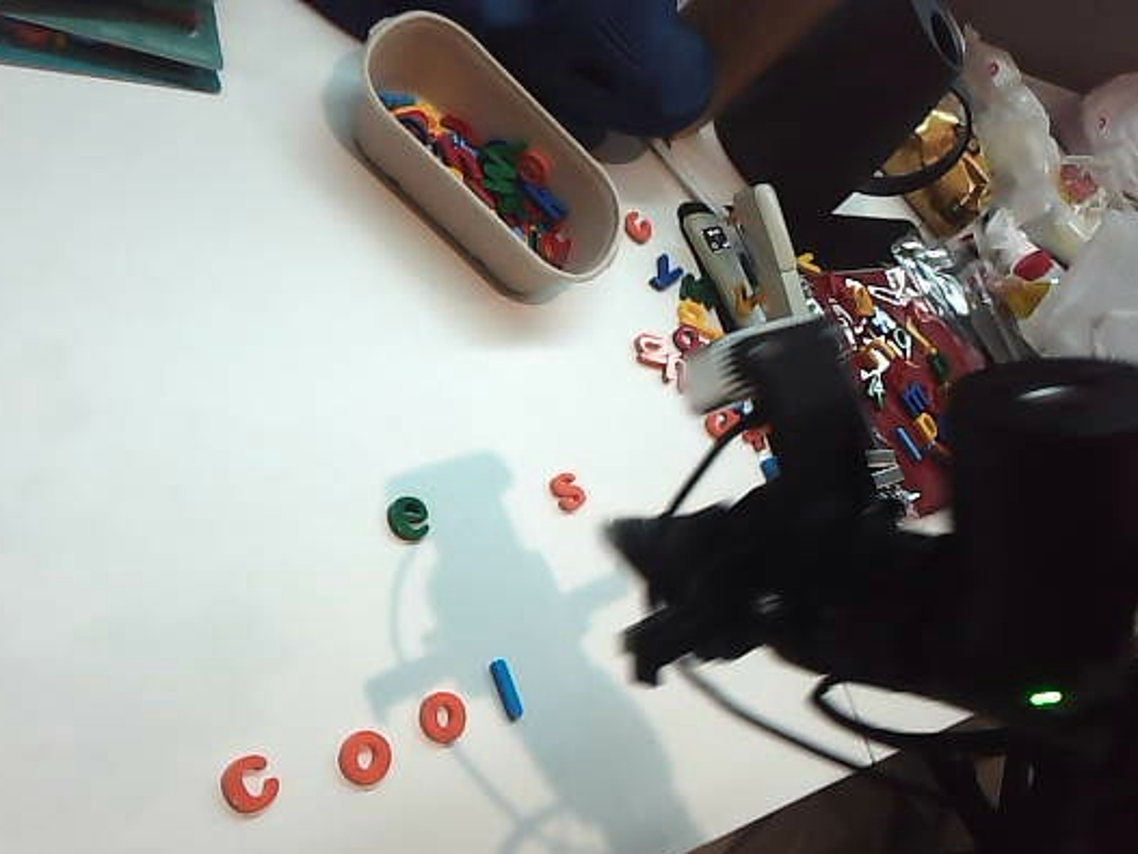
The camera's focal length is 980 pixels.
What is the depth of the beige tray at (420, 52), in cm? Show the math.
Physical span ≈ 19.0 cm
Edge pixels: (365, 42), (596, 273)
Span in the image = √((596 - 365)² + (273 - 42)²) = 327 px
Distance = focal length × physical span / span in the image = 980 × 19.0 / 327 = 56.9 cm
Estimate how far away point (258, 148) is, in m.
0.56
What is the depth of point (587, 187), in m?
0.66
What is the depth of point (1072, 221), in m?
1.08
